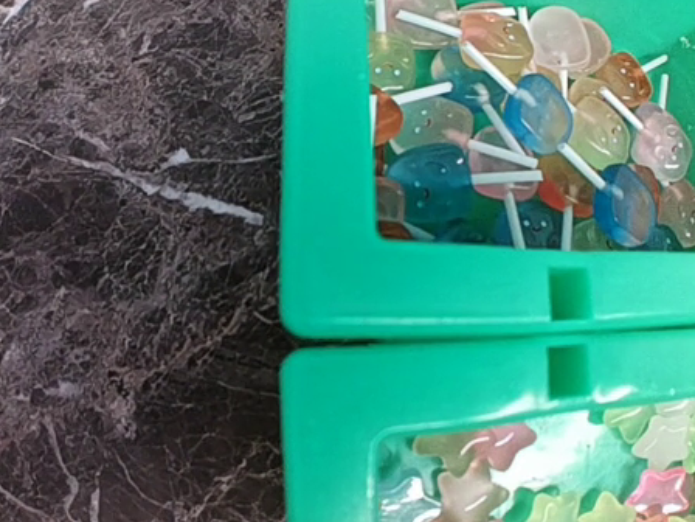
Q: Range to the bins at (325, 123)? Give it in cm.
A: 6.0 centimeters.
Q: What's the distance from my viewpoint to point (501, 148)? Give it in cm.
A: 13.9 centimeters.
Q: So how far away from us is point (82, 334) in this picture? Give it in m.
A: 0.183 meters.
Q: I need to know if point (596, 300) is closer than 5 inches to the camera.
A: Yes.
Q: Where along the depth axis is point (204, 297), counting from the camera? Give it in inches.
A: 7.4 inches.
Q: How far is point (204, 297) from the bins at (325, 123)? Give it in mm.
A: 141 millimeters.
